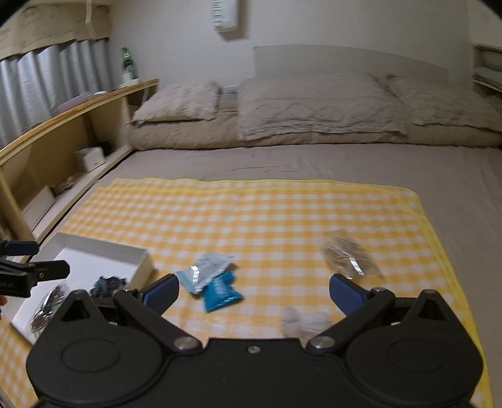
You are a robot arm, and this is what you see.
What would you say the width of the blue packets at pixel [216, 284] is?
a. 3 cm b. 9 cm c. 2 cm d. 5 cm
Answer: d.
